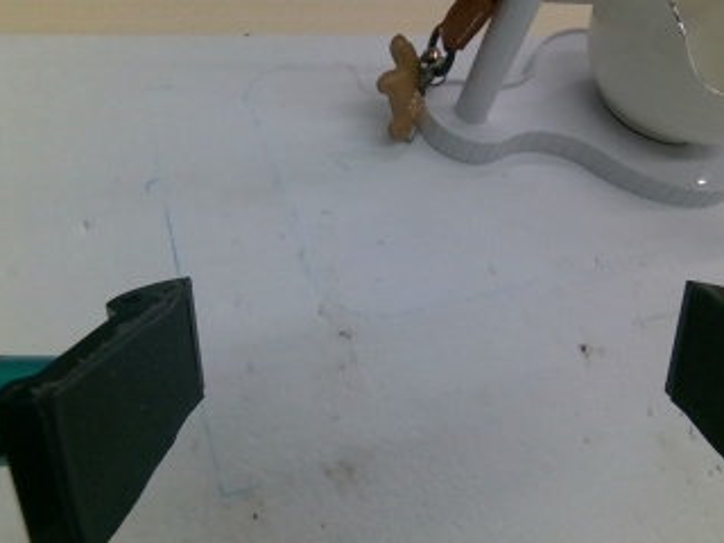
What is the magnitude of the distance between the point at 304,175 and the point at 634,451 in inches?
7.94

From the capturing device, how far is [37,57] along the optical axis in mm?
267

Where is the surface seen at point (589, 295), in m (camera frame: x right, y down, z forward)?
(0.118, 0.012, 0.248)

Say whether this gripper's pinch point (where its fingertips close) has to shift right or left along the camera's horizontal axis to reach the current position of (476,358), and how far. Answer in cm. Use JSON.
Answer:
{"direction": "right", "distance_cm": 3.6}

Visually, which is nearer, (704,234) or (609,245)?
(609,245)

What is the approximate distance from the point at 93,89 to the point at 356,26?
197mm

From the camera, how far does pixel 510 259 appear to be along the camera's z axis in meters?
0.25

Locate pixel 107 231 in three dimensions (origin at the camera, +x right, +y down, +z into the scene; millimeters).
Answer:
(-111, -17, 218)

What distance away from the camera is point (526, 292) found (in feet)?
0.79

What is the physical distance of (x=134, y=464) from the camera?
0.07 metres

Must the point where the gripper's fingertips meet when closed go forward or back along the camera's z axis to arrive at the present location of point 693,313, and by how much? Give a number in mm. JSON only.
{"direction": "back", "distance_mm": 39}

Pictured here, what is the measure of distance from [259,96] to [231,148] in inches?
1.78

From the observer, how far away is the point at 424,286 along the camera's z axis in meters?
0.23

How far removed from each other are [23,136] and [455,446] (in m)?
0.24

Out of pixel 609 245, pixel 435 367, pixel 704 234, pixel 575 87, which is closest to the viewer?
pixel 435 367

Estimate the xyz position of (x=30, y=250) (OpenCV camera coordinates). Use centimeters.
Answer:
(-13.6, -0.9, 20.7)

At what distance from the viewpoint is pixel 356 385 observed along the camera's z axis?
200mm

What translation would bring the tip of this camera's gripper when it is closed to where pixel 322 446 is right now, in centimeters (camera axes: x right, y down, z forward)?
(-3.0, 5.9, 7.2)

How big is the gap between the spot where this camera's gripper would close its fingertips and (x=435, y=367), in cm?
10.5

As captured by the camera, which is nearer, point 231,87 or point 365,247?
point 365,247

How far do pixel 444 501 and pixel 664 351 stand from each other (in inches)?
5.51

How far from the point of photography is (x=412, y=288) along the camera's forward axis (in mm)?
231

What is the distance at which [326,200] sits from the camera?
251mm

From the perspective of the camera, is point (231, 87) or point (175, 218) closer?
point (175, 218)

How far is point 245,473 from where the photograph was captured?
0.576 ft

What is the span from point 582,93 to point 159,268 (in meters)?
0.28

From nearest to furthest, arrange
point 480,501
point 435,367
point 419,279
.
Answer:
1. point 480,501
2. point 435,367
3. point 419,279
